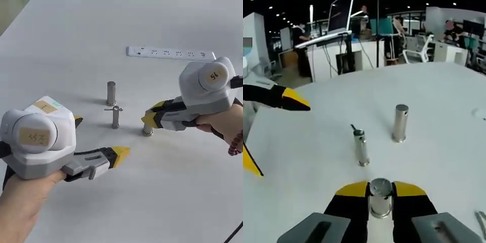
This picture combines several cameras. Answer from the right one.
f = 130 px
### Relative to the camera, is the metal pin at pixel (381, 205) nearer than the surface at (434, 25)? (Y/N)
Y

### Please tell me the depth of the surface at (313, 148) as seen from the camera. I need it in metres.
0.225 m

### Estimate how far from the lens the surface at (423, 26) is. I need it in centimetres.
377.5 cm

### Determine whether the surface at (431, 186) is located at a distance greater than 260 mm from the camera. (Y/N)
N

